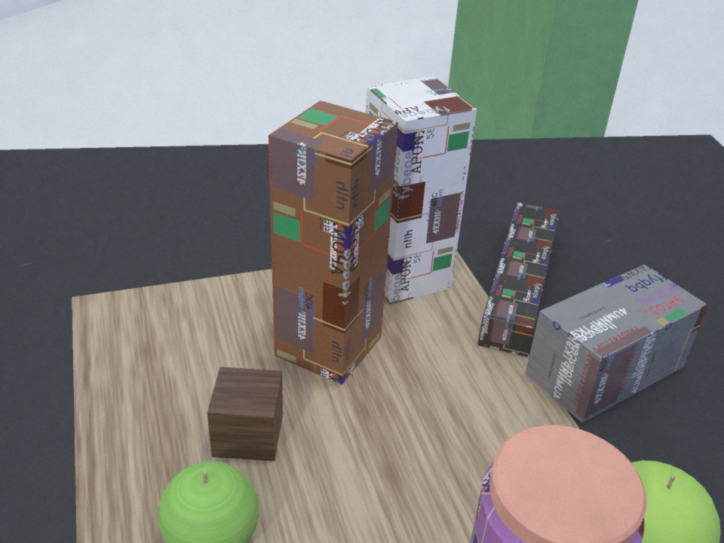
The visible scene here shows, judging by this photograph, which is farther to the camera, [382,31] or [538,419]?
[382,31]

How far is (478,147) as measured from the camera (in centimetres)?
104.1

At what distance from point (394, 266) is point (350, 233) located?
16.1 centimetres

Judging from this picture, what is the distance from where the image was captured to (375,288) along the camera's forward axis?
0.669m

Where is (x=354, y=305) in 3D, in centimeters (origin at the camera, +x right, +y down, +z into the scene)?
(-0.6, 2.8, 63.6)

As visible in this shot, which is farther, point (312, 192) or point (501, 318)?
point (501, 318)

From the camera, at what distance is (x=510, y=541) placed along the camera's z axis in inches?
15.74

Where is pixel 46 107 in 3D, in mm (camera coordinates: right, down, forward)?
(-1123, -584, 2792)

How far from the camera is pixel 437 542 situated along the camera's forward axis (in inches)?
21.69

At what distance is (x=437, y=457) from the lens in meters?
0.613

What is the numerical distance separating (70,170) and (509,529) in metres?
0.735

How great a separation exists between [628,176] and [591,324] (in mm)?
421

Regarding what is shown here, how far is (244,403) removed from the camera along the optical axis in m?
0.583

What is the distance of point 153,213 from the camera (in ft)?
2.873

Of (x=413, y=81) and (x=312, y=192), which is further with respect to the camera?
(x=413, y=81)

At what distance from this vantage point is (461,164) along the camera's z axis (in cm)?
70.1

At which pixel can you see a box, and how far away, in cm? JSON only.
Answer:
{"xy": [613, 340], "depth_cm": 62.3}

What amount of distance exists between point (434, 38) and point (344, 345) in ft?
10.237
